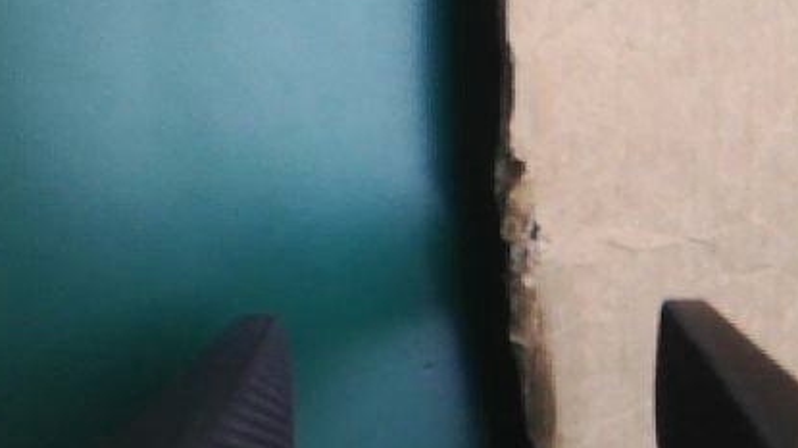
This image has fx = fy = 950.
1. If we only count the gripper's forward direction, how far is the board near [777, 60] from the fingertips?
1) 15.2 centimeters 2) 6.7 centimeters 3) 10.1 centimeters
2
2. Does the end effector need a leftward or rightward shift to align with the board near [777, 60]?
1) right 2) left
1
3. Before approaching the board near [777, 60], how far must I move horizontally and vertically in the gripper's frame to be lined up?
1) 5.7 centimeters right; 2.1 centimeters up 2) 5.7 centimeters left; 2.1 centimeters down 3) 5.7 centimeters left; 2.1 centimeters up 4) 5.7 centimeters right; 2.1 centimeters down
1
